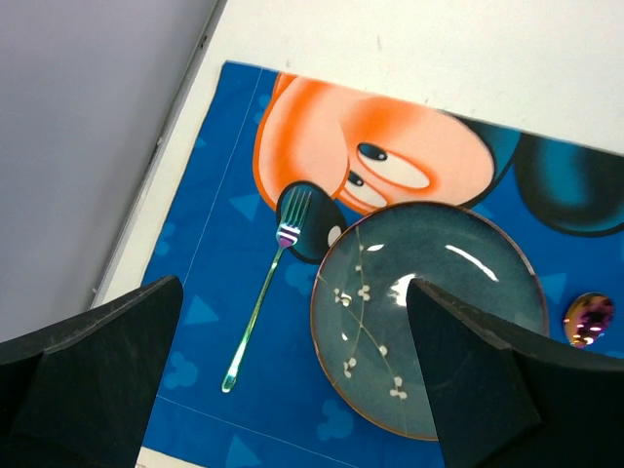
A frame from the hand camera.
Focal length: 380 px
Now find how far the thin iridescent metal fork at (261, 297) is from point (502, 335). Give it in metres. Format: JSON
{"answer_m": 0.310}
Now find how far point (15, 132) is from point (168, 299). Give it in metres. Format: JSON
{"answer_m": 0.259}
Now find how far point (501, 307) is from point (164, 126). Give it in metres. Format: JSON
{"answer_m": 0.417}
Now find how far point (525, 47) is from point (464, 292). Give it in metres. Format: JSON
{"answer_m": 0.291}
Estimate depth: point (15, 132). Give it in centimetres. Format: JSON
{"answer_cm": 29.2}
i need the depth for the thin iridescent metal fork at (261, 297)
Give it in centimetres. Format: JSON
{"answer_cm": 38.0}
